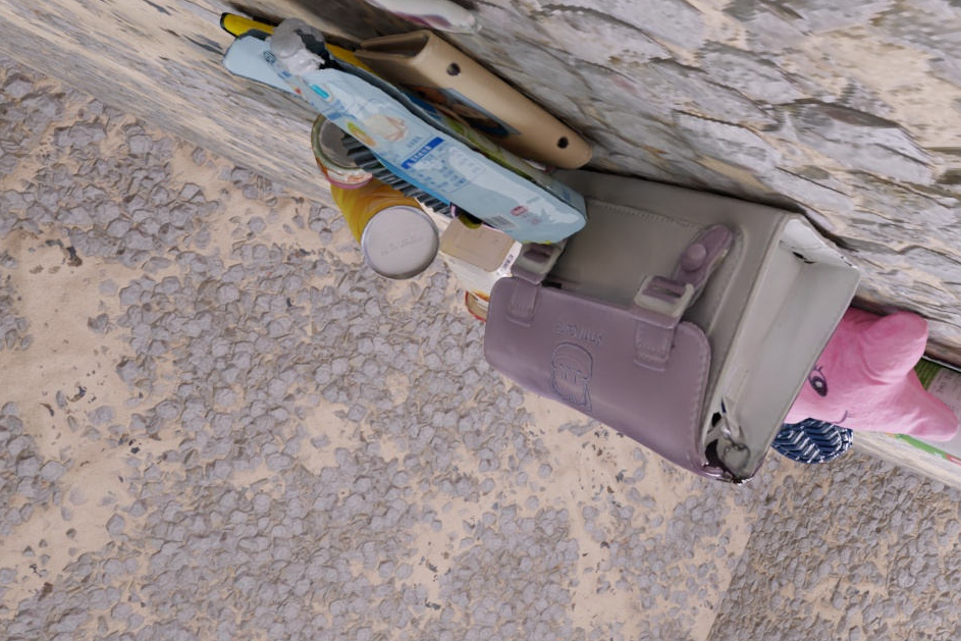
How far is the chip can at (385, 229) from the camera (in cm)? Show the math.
Opposite edges: (368, 182), (417, 276)
Actual size parallel to the image plane ≈ 10.1 cm
Size in the image = √((417 - 368)² + (276 - 182)²) = 106 px
Focal length ≈ 940 px
Depth = focal length · actual size / size in the image = 940 · 10.1 / 106 = 89.6 cm
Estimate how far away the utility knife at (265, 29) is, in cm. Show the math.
Opposite edges: (218, 22), (357, 57)
Actual size parallel to the image plane ≈ 8.5 cm
Size in the image = √((357 - 218)² + (57 - 22)²) = 143 px
Depth = focal length · actual size / size in the image = 940 · 8.5 / 143 = 55.9 cm
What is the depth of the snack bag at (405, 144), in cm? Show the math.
Opposite edges: (240, 33), (569, 237)
Actual size parallel to the image plane ≈ 20.6 cm
Size in the image = √((569 - 240)² + (237 - 33)²) = 387 px
Depth = focal length · actual size / size in the image = 940 · 20.6 / 387 = 50.0 cm
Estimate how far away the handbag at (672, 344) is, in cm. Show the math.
Opposite edges: (553, 174), (841, 319)
Actual size parallel to the image plane ≈ 18.9 cm
Size in the image = √((841 - 553)² + (319 - 174)²) = 322 px
Depth = focal length · actual size / size in the image = 940 · 18.9 / 322 = 55.2 cm
